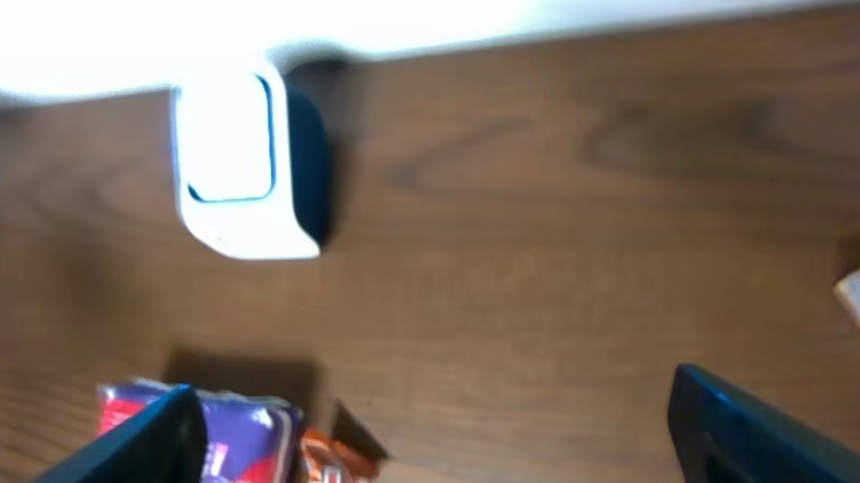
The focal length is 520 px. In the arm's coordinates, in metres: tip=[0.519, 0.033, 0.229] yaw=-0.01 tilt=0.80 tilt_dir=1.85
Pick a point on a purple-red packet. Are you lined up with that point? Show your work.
Purple-red packet: pixel (254, 424)
Going straight down, the gripper lands at: (535, 413)
Gap right in the image ≈ -0.162 m
Gap up in the image ≈ -0.008 m
Image right, in the arm's axes = (cos(yaw), sin(yaw)) = (cos(-0.01), sin(-0.01)) = (1.000, -0.010)
Image up, in the arm's axes = (-sin(yaw), cos(yaw)) = (0.010, 1.000)
Move = gap right · image right + gap up · image up = -0.162 · (1.000, -0.010) + (-0.008) · (0.010, 1.000) = (-0.162, -0.006) m
New position = tip + move = (0.519, 0.033) + (-0.162, -0.006) = (0.357, 0.027) m
Distance to move = √((-0.162)² + (-0.006)²) = 0.162 m
Lined up (within 0.02 m)? 0.162 ≥ 0.02, so no
